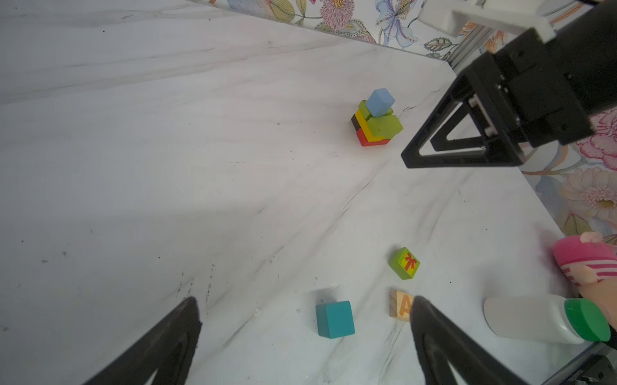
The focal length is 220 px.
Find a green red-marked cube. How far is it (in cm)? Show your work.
Position in the image: (403, 263)
Endpoints: (395, 272), (413, 255)
Span in pixels = √((413 − 395)² + (272 − 255)²) = 25 px
Real span ≈ 3.3 cm
Distance from the camera = focal length × real span ÷ span in pixels = 220 × 3.3 ÷ 25 = 29.0 cm
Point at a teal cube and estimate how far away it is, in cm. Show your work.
Position in the image: (335, 318)
Endpoints: (317, 322), (352, 318)
Span in pixels = √((352 − 317)² + (322 − 318)²) = 35 px
Real span ≈ 3.9 cm
Distance from the camera = focal length × real span ÷ span in pixels = 220 × 3.9 ÷ 35 = 24.5 cm
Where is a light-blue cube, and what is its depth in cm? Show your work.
Position in the image: (380, 102)
Endpoints: (371, 94), (388, 111)
Span in pixels = √((388 − 371)² + (111 − 94)²) = 24 px
Real span ≈ 3.9 cm
Distance from the camera = focal length × real span ÷ span in pixels = 220 × 3.9 ÷ 24 = 35.8 cm
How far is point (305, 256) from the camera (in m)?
0.277
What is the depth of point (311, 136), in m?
0.370
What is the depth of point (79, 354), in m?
0.180
